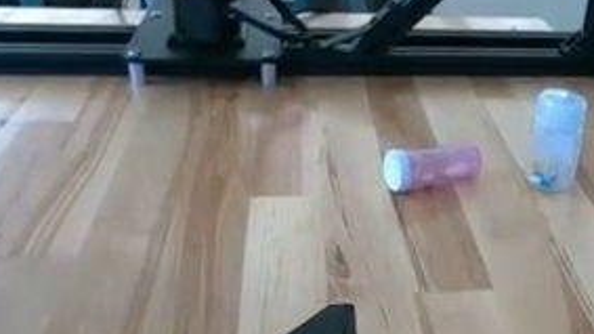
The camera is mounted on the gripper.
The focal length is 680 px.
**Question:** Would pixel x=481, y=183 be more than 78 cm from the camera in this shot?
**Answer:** No

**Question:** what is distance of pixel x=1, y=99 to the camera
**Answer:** Roughly 57.3 cm

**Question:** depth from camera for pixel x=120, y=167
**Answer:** Roughly 47.6 cm

